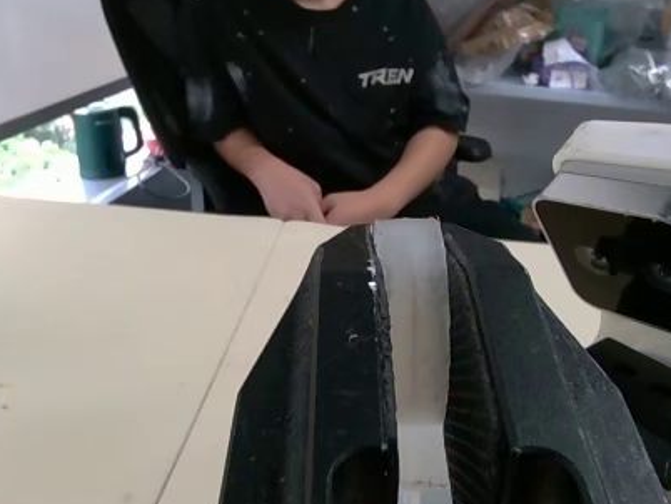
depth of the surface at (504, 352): 7 cm
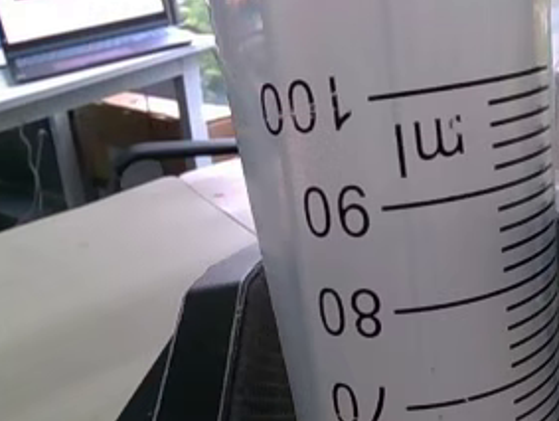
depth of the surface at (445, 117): 7 cm
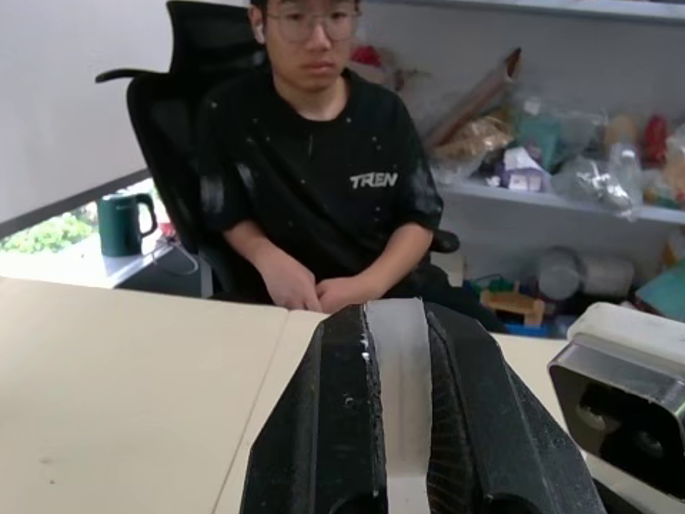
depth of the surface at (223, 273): 99 cm
